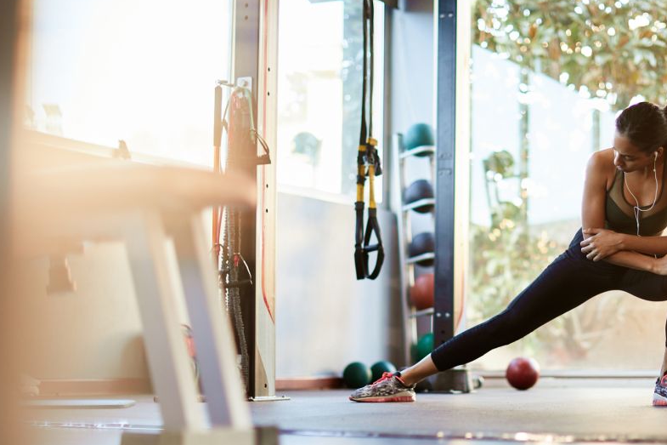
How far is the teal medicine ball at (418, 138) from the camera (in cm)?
642.6
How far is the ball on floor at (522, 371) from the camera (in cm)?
550.8
